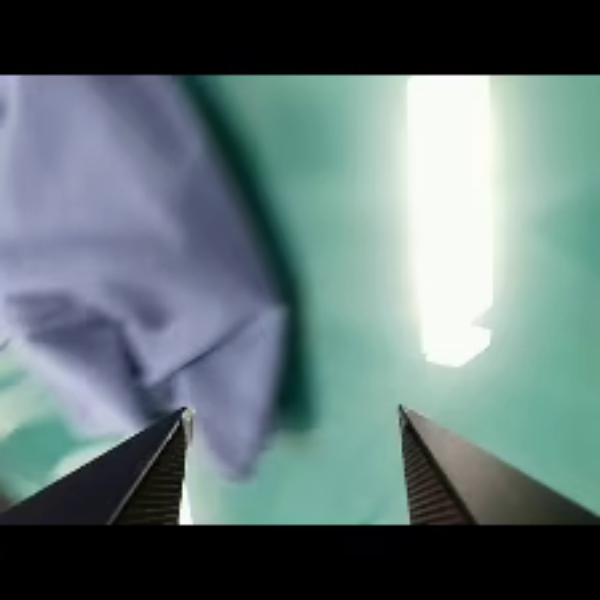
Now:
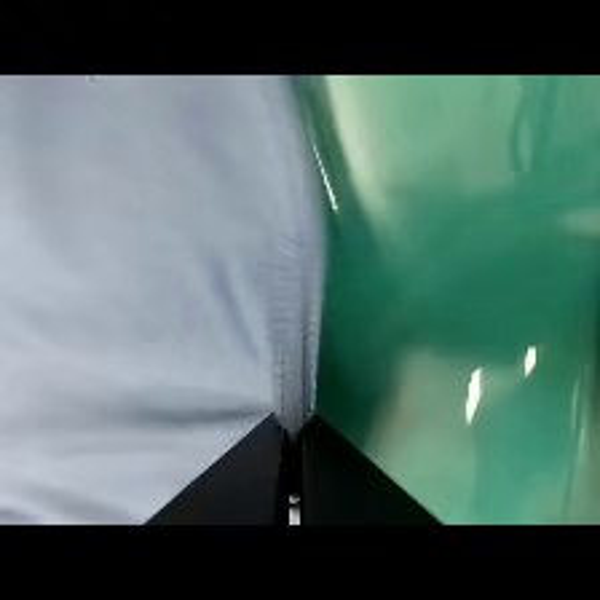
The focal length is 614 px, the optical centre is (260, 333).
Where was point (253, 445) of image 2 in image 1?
on the gripper
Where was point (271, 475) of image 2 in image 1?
on the gripper
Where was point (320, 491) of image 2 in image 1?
on the gripper
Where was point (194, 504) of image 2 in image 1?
on the gripper
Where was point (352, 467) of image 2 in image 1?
on the gripper
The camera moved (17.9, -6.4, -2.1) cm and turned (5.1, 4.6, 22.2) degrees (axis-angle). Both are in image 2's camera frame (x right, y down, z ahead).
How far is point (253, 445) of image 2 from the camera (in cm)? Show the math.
In image 1: it moves with the camera, so can't triangulate
Depth: about 14.1 cm
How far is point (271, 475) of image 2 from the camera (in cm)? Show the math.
In image 1: it moves with the camera, so can't triangulate
Depth: about 12.2 cm
